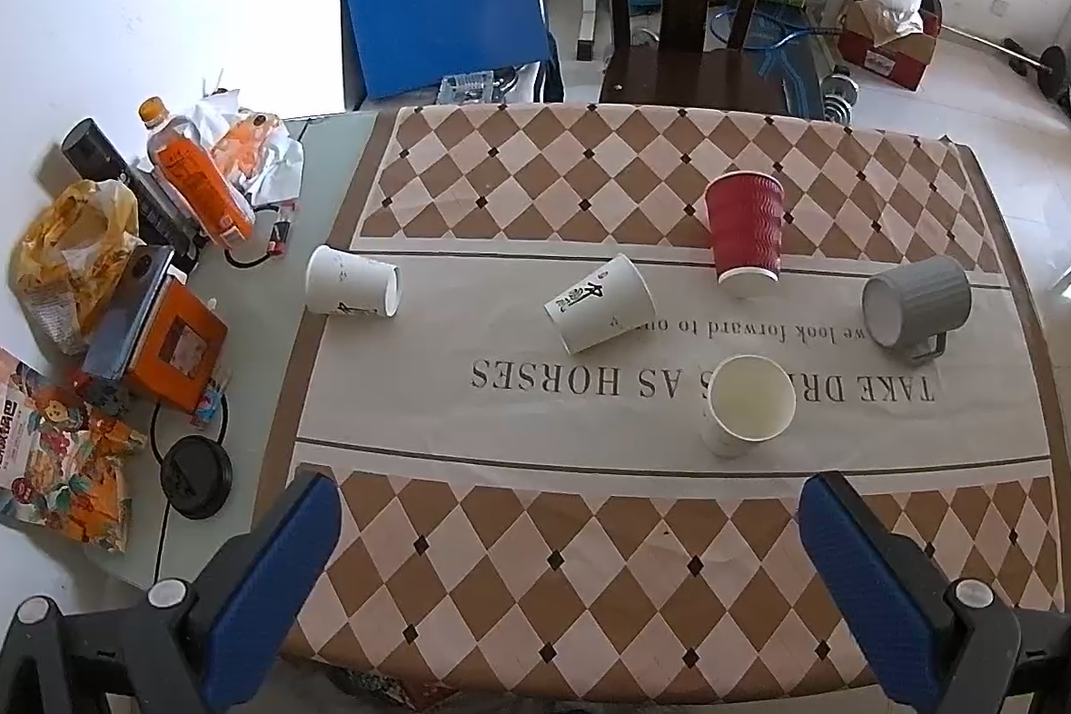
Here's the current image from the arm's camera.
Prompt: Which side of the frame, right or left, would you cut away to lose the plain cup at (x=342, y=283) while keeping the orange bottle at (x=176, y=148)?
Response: Right

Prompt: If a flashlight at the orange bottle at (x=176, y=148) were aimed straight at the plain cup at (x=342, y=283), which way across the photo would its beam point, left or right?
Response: Right

